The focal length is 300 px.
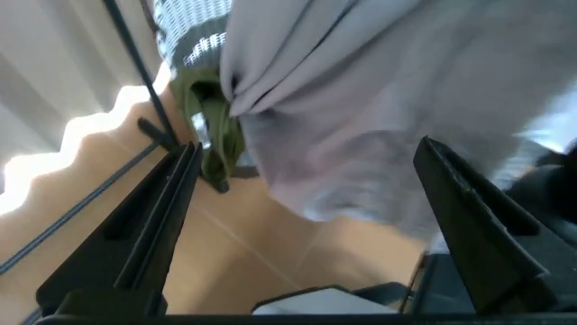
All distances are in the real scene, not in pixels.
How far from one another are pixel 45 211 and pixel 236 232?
0.535m

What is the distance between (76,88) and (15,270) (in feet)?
1.618

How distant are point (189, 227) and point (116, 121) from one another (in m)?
0.456

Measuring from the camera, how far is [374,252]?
2.647 ft

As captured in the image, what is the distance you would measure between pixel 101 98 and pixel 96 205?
1.077 ft

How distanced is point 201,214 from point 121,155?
0.329 m

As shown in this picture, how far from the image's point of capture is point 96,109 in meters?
0.899

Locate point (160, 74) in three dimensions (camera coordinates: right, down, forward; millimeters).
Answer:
(-439, -305, 1035)

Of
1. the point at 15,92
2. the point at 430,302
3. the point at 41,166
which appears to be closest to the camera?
the point at 430,302

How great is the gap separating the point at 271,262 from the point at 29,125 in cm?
73.4

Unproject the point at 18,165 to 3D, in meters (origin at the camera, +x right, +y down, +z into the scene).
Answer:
(-0.747, 0.016, 0.812)

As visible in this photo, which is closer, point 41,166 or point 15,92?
point 15,92

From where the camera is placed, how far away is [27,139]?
0.774m

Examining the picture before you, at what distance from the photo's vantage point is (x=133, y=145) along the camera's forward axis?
0.924m

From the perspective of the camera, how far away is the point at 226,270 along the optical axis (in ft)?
2.478

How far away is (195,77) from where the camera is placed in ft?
1.414

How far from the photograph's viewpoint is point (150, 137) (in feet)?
3.077

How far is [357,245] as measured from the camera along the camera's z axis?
814mm

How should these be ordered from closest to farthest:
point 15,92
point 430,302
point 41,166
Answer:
point 430,302 → point 15,92 → point 41,166

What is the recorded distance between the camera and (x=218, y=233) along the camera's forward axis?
802 mm

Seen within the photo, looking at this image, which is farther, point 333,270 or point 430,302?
point 333,270

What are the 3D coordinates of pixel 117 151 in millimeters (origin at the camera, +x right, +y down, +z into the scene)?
(-523, -29, 910)
